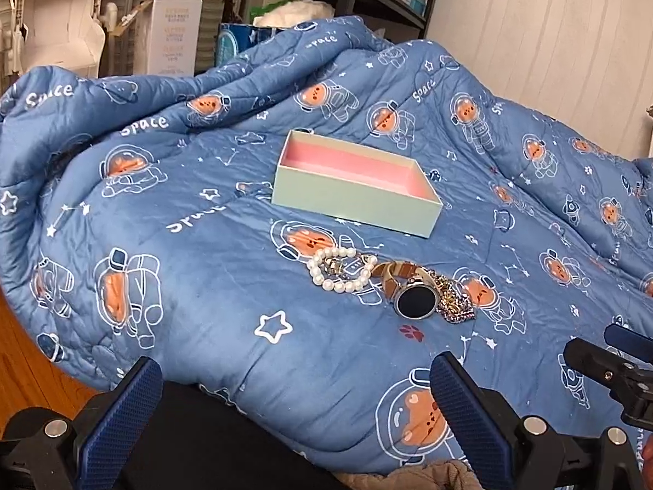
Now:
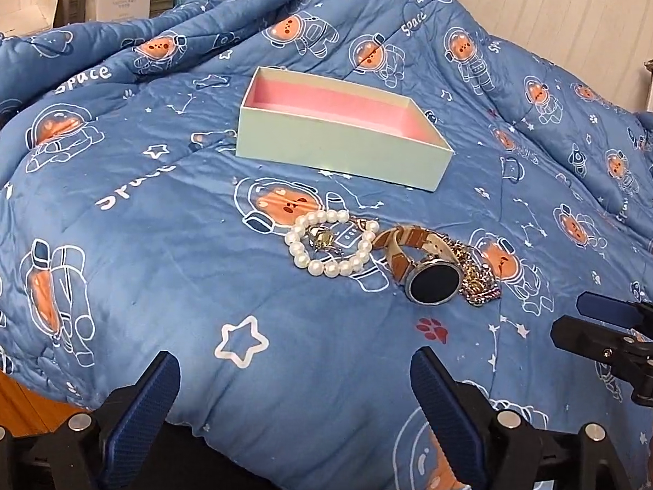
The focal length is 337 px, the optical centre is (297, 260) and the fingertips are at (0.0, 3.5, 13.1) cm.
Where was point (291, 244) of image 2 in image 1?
[311, 268]
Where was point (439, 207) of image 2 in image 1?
[430, 249]
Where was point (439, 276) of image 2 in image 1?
[420, 296]
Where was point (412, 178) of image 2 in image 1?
[410, 226]
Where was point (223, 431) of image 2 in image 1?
[254, 388]
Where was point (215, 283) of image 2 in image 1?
[257, 289]
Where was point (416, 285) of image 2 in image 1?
[402, 301]
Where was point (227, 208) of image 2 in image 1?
[265, 241]
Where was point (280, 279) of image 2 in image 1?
[303, 290]
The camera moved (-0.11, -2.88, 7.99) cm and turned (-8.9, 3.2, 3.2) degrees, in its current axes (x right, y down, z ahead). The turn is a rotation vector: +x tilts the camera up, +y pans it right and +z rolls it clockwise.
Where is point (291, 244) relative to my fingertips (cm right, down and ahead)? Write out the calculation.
Same point in image 1: (311, 268)
Lens distortion: small
Corrected for the turn = (311, 268) rotated by (8.9, -3.2, -3.2) degrees = (291, 215)
Disparity in y = 215 - 244 = -29 px
Pixels from centre = 215 - 260 = -45 px
Depth = (focal length × move down - pixels from centre × move ahead) / disparity = (337 × (-2.88) - (-45) × 7.99) / (-29) = (-970.56 - (-359.55)) / (-29) = -611.01 / (-29) = 21.1 cm
Right of the camera = (x - centre x) × depth / focal length = (291 - 297) × 21.1 / 337 = -0.4 cm
Down from the camera = (y - centre y) × depth / focal length = (244 - 260) × 21.1 / 337 = -1.0 cm
Offset = (right, down, depth) - fingertips = (-0.4, -1.0, 21.1) - (0.0, 3.5, 13.1) = (-0.4, -4.5, 8.0) cm
If I closed now, would that point be between the fingertips? no
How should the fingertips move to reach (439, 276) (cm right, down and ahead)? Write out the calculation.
Same point in image 1: (420, 296)
Lens distortion: small
Corrected for the turn = (420, 296) rotated by (8.9, -3.2, -3.2) degrees = (399, 237)
Disparity in x = 399 - 439 = -40 px
Pixels from centre = 399 - 297 = 102 px
Depth = (focal length × move right - pixels from centre × move ahead) / disparity = (337 × (-0.11) - 102 × 7.99) / (-40) = (-37.07 - 814.98) / (-40) = -852.05 / (-40) = 21.3 cm
Right of the camera ≈ 9.7 cm
Down from the camera ≈ 1.1 cm
Offset = (right, down, depth) - fingertips = (9.7, 1.1, 21.3) - (0.0, 3.5, 13.1) = (9.7, -2.4, 8.2) cm
If I closed now, would that point be between the fingertips? no
